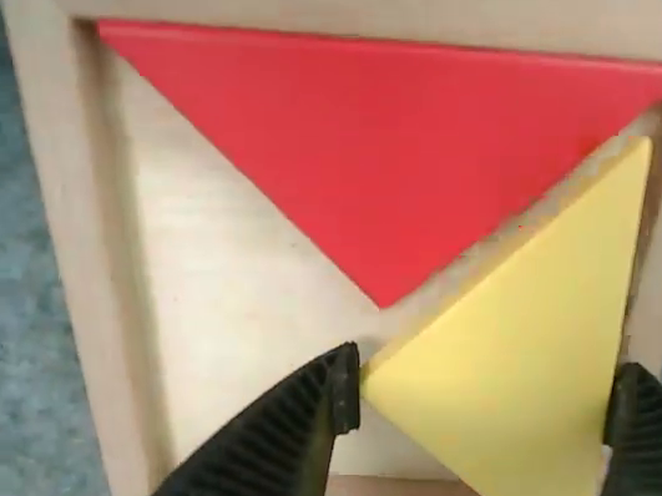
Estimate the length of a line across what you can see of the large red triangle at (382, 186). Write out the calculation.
Real span ≈ 5.1 cm
Endpoints: (373, 300), (394, 41)
Span in the image = √((394 - 373)² + (300 - 41)²) = 260 px
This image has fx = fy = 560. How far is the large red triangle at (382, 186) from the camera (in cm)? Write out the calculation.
Distance from the camera = focal length × real span / span in the image = 560 × 5.1 / 260 = 11.0 cm
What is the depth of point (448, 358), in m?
0.119
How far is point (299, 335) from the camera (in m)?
0.133
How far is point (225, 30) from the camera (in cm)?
10.0
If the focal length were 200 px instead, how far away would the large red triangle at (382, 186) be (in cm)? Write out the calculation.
Distance from the camera = focal length × real span / span in the image = 200 × 5.1 / 260 = 3.9 cm
